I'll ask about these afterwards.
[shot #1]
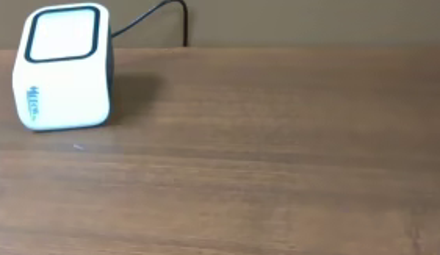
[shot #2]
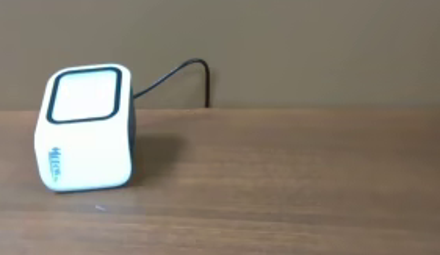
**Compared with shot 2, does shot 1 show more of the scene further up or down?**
Down.

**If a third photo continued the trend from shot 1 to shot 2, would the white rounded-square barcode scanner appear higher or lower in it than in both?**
Lower.

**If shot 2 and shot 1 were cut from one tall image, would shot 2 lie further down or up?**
Up.

